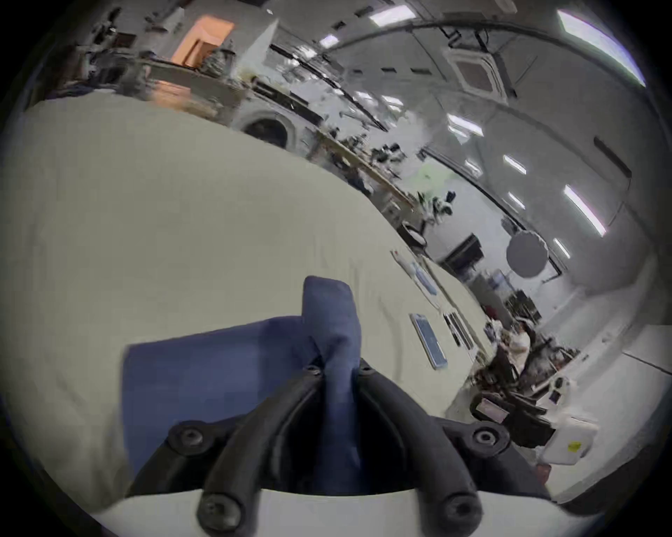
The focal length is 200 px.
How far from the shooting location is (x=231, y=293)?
0.709 ft

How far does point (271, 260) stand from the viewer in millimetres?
300

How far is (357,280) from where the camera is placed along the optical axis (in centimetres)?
42.4

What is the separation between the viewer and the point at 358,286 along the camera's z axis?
0.410 meters

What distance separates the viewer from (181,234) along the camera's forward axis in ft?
0.698

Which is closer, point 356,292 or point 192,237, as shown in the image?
point 192,237

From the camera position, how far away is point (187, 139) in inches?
14.66

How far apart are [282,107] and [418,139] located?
6.544 m

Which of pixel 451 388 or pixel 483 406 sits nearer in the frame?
pixel 483 406

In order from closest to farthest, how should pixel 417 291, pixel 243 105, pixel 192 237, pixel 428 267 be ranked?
1. pixel 192 237
2. pixel 417 291
3. pixel 243 105
4. pixel 428 267

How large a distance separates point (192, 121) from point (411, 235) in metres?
3.927

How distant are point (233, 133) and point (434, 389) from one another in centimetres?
108.1

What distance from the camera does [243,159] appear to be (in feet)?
1.609

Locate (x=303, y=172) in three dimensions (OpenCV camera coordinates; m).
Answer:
(-0.136, -0.408, 0.771)

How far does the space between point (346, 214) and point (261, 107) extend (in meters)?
1.058

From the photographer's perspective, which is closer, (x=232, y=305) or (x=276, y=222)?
(x=232, y=305)

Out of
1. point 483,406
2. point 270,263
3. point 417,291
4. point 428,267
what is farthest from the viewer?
point 428,267

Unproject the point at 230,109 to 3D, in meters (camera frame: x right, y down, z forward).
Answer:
(-0.746, -1.126, 0.968)

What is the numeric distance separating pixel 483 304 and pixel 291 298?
3.269 metres

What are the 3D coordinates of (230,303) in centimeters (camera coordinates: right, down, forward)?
(-12.1, 4.0, 20.7)

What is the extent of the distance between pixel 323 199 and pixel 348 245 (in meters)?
0.244

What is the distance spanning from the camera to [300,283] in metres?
0.310

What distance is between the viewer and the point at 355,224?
687mm
